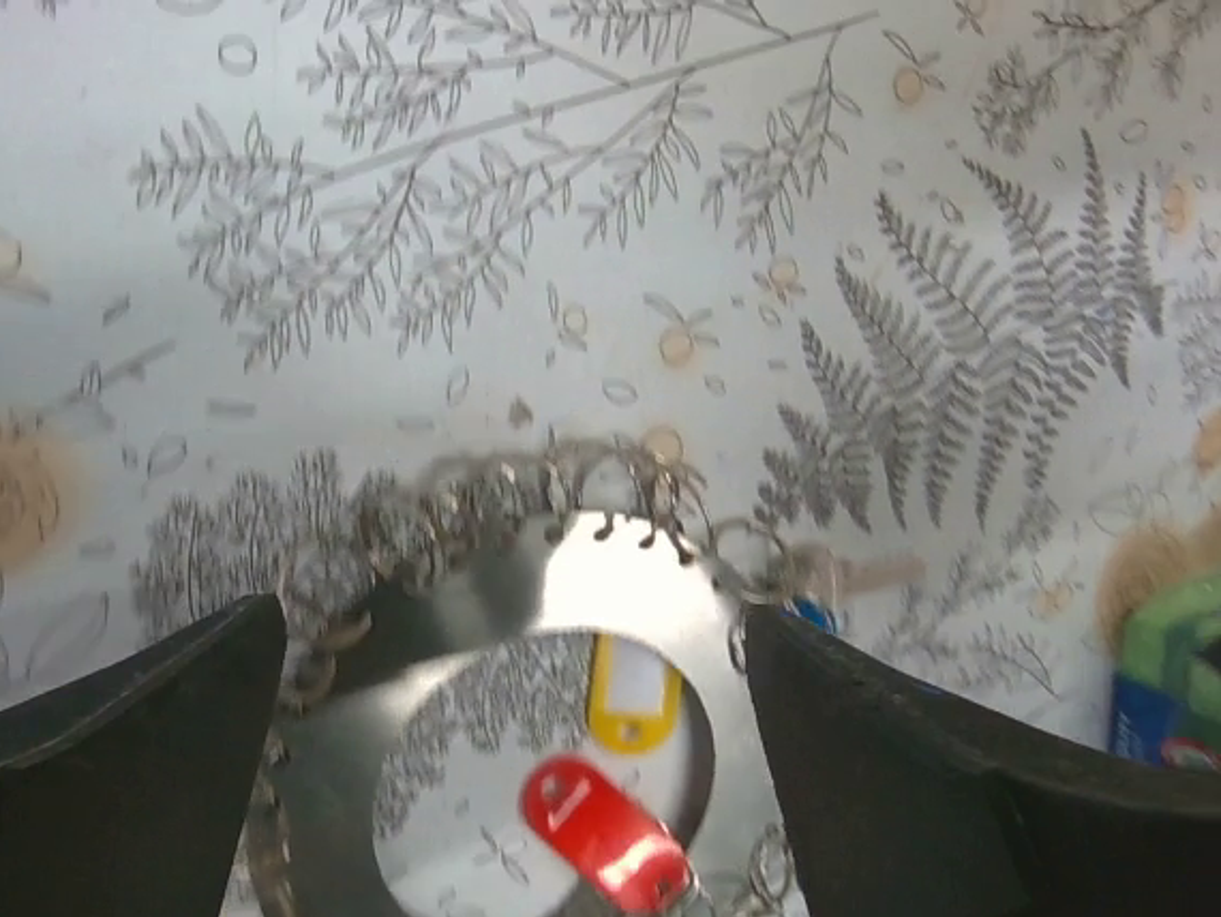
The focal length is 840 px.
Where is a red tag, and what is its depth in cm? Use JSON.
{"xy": [590, 823], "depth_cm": 20.9}
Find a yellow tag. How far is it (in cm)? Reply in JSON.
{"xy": [637, 686], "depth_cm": 21.2}
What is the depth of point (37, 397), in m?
0.151
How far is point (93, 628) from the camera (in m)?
0.163
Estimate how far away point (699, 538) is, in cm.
20.9
